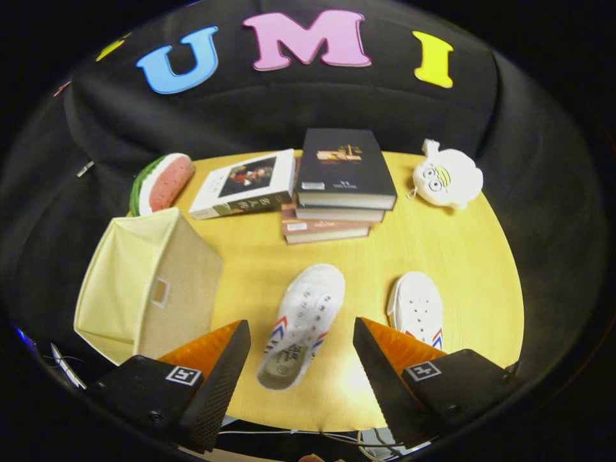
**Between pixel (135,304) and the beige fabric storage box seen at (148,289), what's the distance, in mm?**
about 261mm

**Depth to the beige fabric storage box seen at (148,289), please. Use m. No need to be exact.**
about 0.19m

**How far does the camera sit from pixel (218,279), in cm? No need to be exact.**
about 38cm

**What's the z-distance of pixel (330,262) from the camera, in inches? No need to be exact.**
about 15in

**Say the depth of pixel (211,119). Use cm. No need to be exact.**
about 62cm

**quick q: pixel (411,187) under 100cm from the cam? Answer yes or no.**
yes

